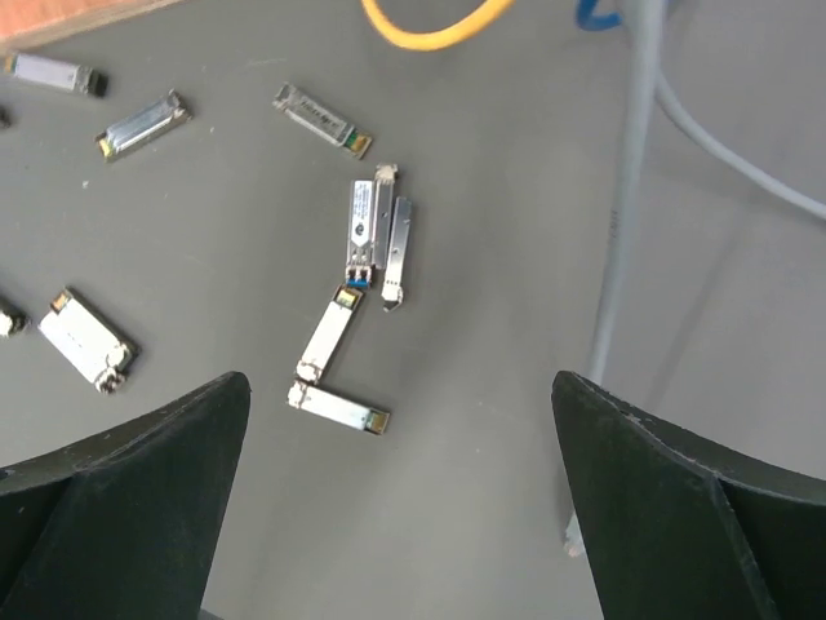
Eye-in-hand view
Relative to my fingers, the wooden board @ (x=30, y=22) is on my left.
The forward offset of the wooden board from the gripper's fingertips along the approach axis is 9 inches.
